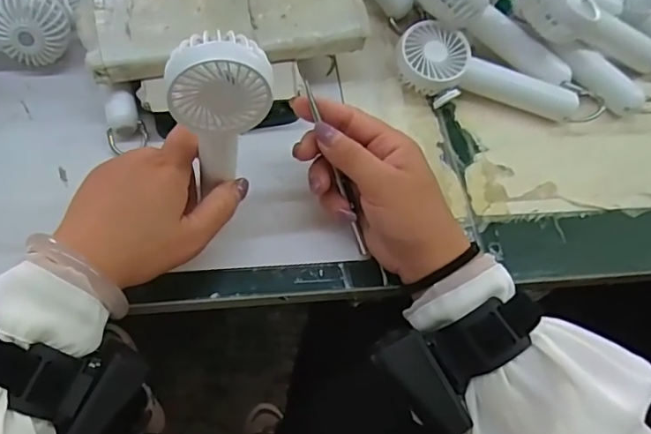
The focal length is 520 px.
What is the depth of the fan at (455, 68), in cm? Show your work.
Edges: (410, 26), (590, 120)
True span ≈ 16.5 cm
Span in pixels = √((590 - 410)² + (120 - 26)²) = 203 px
Distance = focal length × true span / span in pixels = 520 × 16.5 / 203 = 42.3 cm
